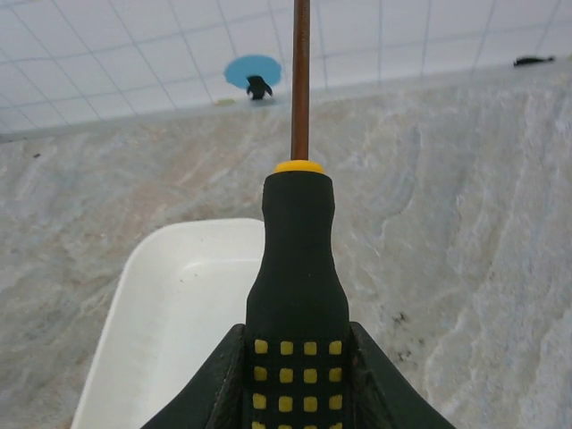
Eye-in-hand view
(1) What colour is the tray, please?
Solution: White
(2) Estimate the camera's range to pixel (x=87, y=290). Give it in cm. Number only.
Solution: 41.7
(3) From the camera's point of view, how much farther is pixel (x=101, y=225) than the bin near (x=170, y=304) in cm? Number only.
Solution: 9.7
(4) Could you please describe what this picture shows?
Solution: A gripper holds a black and yellow handled tool with a long metal shaft above a stone-patterned surface, with a white tray below and a white tiled wall behind.
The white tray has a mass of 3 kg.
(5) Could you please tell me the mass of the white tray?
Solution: 3 kg
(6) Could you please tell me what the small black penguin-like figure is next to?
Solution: It is next to a light-blue round object by the white tiled wall.
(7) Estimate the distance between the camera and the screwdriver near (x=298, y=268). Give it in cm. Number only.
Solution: 8.0
